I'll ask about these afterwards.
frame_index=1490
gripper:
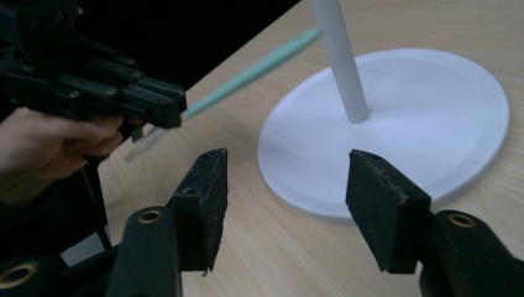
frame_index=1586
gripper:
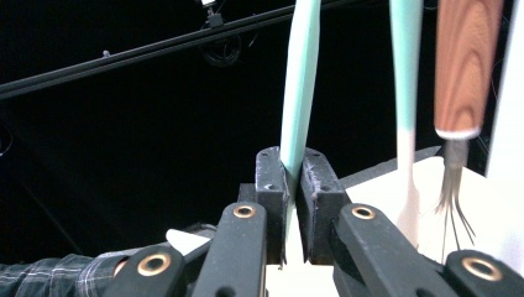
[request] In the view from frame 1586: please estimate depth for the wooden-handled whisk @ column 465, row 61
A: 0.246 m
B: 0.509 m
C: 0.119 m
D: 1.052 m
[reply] C: 0.119 m
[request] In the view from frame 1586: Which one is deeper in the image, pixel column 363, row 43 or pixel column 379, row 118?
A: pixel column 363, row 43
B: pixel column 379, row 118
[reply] B: pixel column 379, row 118
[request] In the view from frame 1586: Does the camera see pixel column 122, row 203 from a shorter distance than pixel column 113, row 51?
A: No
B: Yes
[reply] A: No
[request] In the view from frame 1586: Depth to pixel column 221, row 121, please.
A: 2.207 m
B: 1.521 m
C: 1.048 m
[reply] C: 1.048 m
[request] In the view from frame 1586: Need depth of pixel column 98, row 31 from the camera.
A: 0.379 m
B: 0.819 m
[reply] B: 0.819 m
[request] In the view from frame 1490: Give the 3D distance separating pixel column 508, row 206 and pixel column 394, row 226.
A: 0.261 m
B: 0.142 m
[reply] B: 0.142 m
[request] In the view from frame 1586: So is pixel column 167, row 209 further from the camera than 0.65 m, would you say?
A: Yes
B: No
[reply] A: Yes
